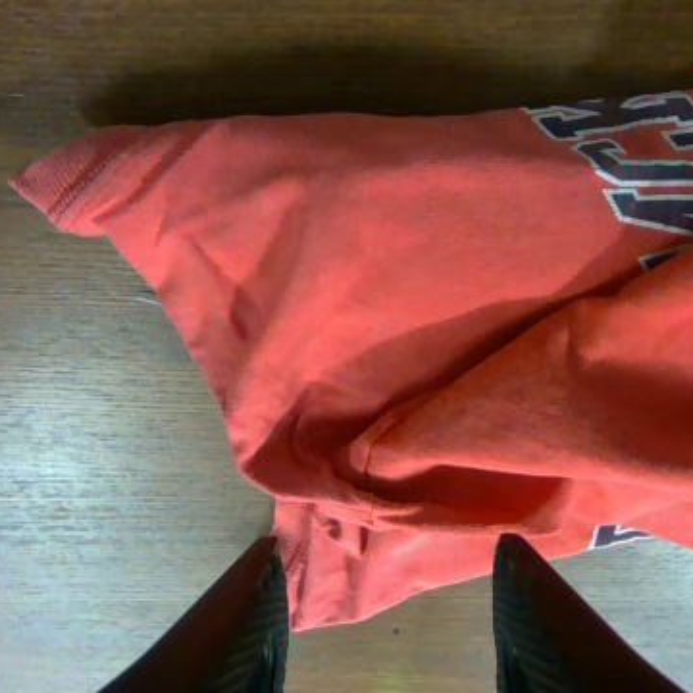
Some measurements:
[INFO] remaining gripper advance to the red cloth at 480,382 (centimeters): 8.6
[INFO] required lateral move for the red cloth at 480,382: right
